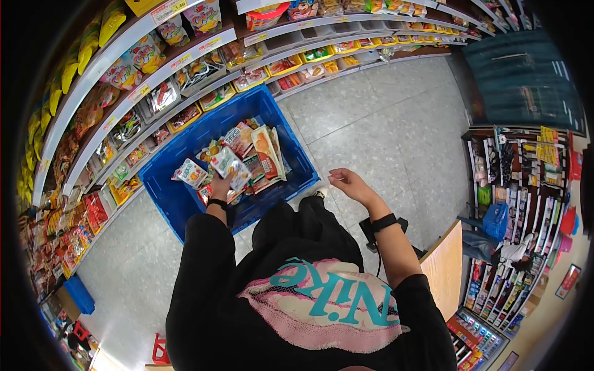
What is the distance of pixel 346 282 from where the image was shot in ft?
0.92

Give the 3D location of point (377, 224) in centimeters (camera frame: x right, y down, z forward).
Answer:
(17.9, 8.1, 44.2)

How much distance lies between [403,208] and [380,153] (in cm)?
61.9

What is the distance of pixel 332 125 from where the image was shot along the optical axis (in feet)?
4.55

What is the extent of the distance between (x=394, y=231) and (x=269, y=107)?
584 mm

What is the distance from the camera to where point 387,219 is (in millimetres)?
421

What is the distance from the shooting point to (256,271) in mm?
273

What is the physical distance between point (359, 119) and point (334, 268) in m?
1.37

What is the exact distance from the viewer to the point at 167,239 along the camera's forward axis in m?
1.22

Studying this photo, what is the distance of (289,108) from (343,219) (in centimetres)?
98.8

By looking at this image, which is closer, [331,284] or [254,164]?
[331,284]

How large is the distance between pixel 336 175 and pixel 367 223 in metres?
0.17

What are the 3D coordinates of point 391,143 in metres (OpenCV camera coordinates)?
(0.760, -0.427, 1.523)

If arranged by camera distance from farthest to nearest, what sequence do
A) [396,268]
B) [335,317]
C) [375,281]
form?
[396,268], [375,281], [335,317]

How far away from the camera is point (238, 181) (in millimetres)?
687

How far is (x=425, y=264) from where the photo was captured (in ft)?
3.18

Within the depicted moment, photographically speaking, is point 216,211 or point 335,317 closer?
point 335,317

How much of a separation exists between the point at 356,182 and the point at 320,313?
33.6cm

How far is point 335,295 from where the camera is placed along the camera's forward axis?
0.25 metres

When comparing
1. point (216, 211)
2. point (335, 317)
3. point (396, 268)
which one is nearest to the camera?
point (335, 317)

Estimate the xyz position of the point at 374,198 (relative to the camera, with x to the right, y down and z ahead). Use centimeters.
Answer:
(17.0, 1.8, 44.4)

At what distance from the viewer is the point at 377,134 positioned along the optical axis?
1474 mm

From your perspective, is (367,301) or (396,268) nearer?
(367,301)
